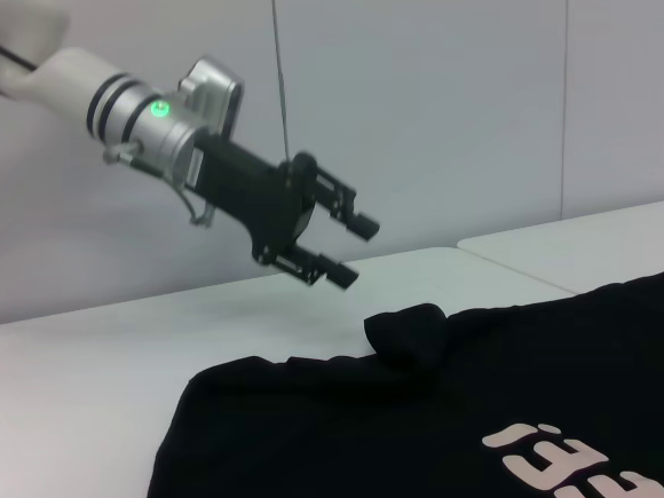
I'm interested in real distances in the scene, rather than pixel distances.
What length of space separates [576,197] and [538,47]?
0.212m

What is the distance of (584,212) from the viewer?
0.970m

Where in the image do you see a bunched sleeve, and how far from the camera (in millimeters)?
(410, 329), 561 millimeters

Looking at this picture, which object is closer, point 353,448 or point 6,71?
point 353,448

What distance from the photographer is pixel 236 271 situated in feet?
2.660

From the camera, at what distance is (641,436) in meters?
0.420

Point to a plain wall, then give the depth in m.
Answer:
[466, 88], 0.859 m

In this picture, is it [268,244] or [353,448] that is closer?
[353,448]

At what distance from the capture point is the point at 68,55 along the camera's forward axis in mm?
546

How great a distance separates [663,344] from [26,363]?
0.525m

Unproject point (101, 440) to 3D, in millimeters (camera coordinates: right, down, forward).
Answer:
(-155, 129, 469)

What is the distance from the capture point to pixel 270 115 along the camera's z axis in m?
0.782

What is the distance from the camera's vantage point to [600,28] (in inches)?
35.56

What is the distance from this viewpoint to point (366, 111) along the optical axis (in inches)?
32.30

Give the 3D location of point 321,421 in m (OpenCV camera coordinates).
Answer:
(-0.007, 0.113, 0.455)

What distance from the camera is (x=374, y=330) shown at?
56.1 centimetres

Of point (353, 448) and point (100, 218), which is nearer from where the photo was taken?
point (353, 448)

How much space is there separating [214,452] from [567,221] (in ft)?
2.141

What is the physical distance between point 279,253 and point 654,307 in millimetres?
330
